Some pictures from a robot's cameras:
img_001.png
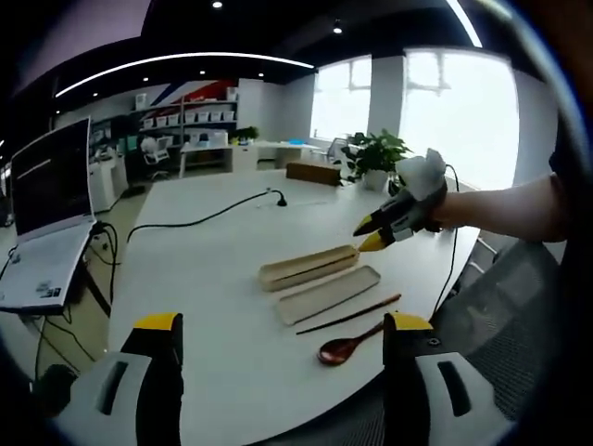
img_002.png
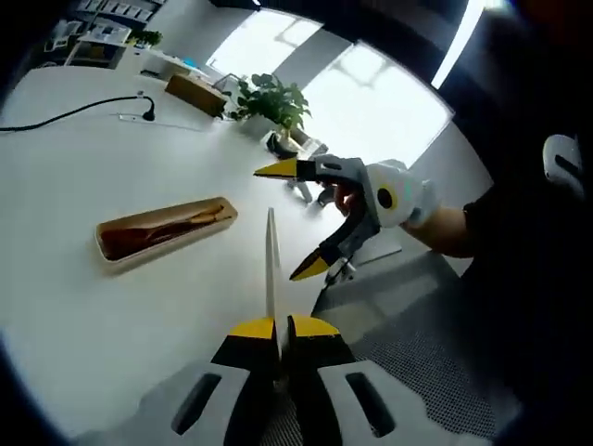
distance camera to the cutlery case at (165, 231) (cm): 21
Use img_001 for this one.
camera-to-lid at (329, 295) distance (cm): 35
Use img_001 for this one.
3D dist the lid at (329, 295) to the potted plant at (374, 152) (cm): 93
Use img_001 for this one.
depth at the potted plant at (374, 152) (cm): 99
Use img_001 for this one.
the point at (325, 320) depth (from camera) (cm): 30
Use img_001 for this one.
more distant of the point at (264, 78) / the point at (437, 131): point at (264, 78)
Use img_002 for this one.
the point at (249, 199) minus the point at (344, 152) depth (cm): -194
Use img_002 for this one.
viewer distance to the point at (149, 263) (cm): 18
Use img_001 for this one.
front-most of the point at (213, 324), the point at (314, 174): point at (213, 324)
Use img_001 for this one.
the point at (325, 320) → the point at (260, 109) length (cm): 620
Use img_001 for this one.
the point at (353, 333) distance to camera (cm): 28
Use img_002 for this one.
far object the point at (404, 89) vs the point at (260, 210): point at (404, 89)
